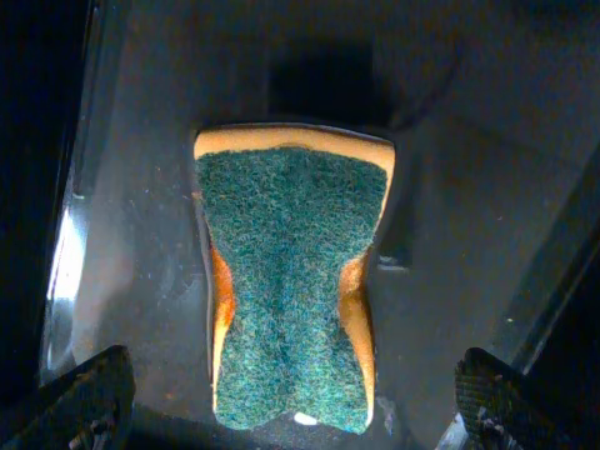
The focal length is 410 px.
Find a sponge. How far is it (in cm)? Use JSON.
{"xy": [294, 180], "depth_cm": 10.8}
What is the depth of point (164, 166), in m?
0.134
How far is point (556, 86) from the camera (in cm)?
12.4
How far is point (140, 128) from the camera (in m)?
0.130
